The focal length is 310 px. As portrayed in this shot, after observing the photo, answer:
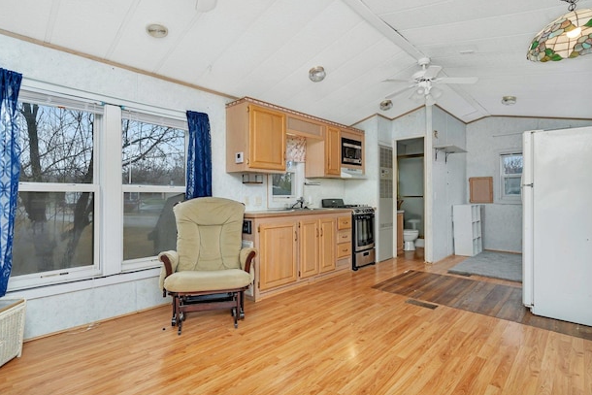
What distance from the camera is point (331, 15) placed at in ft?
9.12

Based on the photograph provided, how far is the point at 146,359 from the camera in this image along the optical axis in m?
2.17

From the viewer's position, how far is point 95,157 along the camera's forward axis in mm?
2865

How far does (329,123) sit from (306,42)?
5.98ft

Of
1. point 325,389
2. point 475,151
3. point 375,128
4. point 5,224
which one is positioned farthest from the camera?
point 475,151

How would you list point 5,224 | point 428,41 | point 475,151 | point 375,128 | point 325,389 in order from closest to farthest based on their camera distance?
point 325,389 → point 5,224 → point 428,41 → point 375,128 → point 475,151

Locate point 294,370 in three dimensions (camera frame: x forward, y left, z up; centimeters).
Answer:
(205, 1, -115)

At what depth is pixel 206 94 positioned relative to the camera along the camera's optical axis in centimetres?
358

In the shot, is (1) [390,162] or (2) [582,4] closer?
(2) [582,4]

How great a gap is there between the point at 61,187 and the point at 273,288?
2.29 m

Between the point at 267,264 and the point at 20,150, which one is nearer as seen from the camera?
the point at 20,150

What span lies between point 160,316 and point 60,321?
78 centimetres

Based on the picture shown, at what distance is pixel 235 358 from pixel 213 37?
2.65m

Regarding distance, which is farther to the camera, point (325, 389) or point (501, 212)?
point (501, 212)

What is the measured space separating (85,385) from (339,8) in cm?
338

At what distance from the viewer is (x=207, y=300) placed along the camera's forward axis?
113 inches

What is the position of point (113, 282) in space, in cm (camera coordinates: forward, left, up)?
(288, 172, -80)

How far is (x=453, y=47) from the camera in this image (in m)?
3.28

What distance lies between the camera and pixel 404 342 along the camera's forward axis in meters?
2.44

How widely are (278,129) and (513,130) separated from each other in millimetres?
5016

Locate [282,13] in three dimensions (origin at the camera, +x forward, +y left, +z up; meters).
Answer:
(2.63, 0.11, 1.57)

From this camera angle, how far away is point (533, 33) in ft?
9.22

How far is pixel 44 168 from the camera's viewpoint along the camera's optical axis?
259 cm
